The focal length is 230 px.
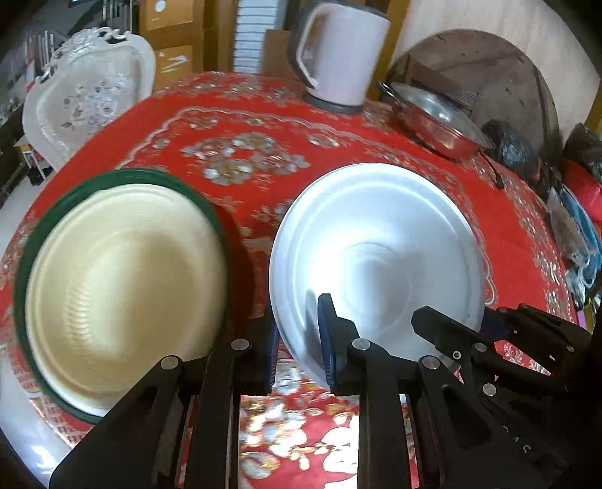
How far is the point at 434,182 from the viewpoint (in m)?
0.33

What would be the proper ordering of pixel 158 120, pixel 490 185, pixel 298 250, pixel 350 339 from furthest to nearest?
pixel 490 185
pixel 158 120
pixel 298 250
pixel 350 339

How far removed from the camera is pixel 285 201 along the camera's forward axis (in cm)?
24.6

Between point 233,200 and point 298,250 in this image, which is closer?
point 298,250

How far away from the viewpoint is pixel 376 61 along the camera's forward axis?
0.34 metres

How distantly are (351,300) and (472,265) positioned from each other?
87mm

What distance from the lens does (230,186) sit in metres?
0.25

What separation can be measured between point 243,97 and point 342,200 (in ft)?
1.35

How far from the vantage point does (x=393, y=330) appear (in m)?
0.14

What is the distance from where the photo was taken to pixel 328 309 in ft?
0.34

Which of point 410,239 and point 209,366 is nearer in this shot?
point 209,366

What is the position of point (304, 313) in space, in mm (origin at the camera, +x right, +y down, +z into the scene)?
(3, 33, 113)

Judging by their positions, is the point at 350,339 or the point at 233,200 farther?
the point at 233,200

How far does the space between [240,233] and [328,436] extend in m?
0.19

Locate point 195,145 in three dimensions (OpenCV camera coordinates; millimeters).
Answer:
(-145, -143, 284)

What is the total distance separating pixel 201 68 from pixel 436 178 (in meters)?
1.03

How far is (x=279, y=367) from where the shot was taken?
15.5 cm

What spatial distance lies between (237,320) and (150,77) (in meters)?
0.81

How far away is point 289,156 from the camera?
0.29 m

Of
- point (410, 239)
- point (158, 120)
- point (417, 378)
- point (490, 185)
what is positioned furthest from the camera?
point (490, 185)

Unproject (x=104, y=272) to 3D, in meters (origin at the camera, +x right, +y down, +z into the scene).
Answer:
(-0.148, 0.020, 0.131)

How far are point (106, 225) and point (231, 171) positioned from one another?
165mm

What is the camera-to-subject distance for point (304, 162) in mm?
291
